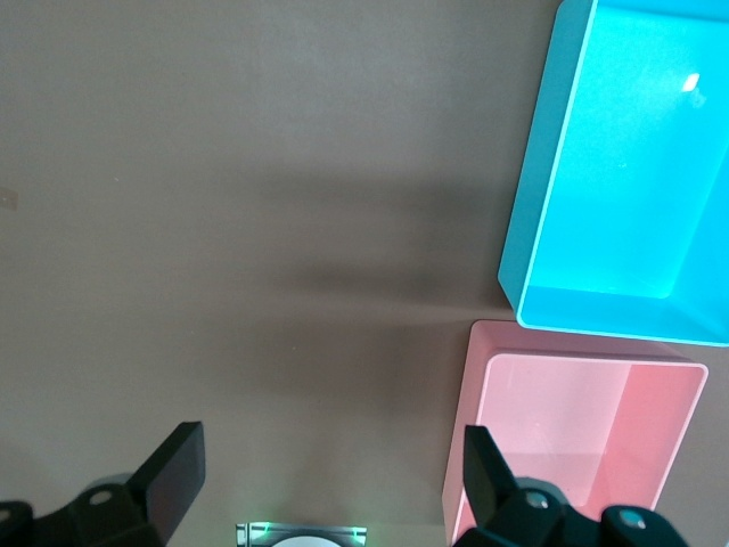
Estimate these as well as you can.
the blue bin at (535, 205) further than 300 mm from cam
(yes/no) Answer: yes
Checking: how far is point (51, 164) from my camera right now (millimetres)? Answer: 474 mm
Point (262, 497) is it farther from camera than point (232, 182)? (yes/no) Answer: yes
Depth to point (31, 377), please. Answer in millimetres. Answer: 566 mm
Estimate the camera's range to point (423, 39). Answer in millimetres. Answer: 439 mm
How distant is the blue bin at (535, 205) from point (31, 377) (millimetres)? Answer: 647 mm
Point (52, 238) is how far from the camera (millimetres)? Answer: 503 mm
